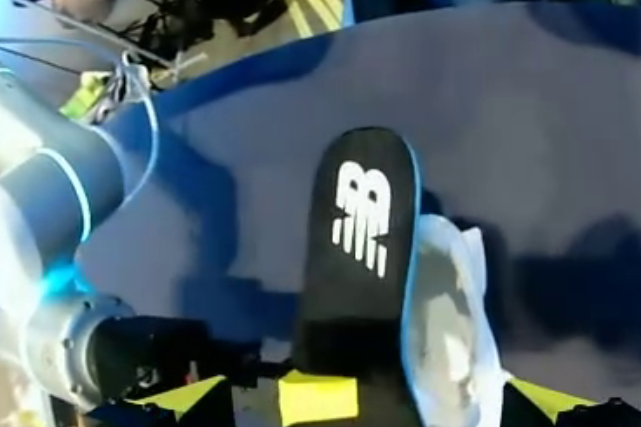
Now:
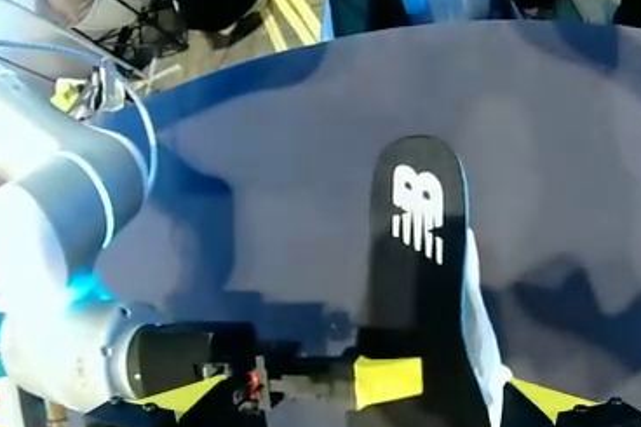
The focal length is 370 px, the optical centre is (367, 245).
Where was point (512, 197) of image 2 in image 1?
[525, 190]
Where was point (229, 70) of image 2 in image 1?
[240, 62]
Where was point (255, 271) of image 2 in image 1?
[256, 257]
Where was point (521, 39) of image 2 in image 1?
[538, 21]
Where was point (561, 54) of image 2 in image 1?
[580, 36]
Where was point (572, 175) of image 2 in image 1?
[590, 166]
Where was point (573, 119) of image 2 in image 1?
[593, 106]
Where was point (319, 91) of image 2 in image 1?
[326, 79]
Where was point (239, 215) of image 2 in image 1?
[247, 206]
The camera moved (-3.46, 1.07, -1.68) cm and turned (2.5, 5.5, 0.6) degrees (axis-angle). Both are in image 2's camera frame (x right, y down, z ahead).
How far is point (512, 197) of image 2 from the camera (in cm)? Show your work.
Match in image 1: (525, 190)
Lens distortion: too large to triangulate
Depth by eye ≈ 39.7 cm
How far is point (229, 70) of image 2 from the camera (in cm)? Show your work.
Match in image 1: (240, 62)
Lens distortion: too large to triangulate
Depth by eye ≈ 52.4 cm
